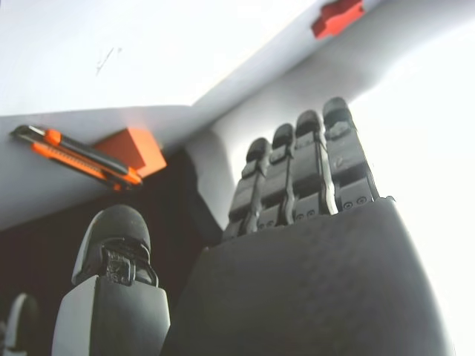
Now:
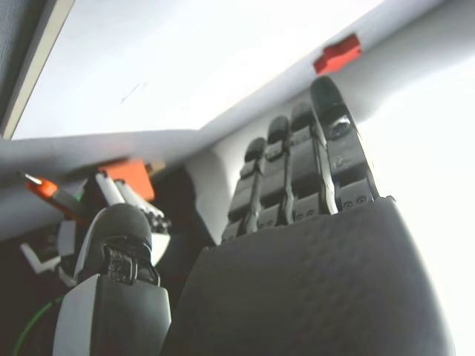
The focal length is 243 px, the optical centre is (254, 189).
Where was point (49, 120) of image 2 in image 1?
[23, 93]
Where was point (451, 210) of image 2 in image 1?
[462, 183]
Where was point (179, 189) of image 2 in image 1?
[181, 171]
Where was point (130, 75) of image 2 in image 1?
[102, 37]
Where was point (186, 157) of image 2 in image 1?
[185, 137]
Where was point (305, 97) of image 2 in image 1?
[305, 67]
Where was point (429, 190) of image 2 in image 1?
[438, 163]
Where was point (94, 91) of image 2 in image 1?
[65, 58]
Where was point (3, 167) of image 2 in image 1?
out of view
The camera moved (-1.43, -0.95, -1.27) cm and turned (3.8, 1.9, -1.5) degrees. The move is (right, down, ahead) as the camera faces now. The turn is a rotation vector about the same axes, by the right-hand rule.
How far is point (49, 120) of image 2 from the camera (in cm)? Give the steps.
Match in image 1: (23, 93)
Lens distortion: too large to triangulate
Depth by eye ≈ 17.7 cm
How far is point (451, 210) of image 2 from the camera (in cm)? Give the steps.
Match in image 1: (462, 183)
Lens distortion: small
Without the rotation = (462, 183) rotated by (-3.8, -1.9, 1.5) degrees = (449, 204)
Parallax in y = 204 − 210 = -6 px, too small to triangulate
Depth by eye ≈ 35.2 cm
